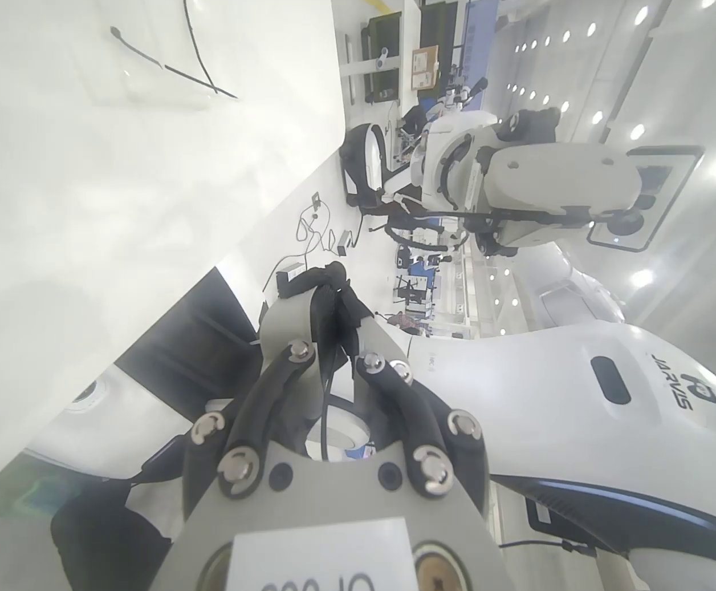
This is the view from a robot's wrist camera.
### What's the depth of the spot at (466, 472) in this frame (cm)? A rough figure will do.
6 cm from the camera.

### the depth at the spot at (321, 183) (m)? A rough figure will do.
It's about 1.92 m away.

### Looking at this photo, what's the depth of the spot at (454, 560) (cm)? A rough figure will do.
Looks like 5 cm.

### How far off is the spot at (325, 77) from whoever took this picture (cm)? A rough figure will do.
51 cm from the camera.

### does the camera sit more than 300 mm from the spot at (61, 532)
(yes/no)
yes

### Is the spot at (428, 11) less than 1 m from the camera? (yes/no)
no

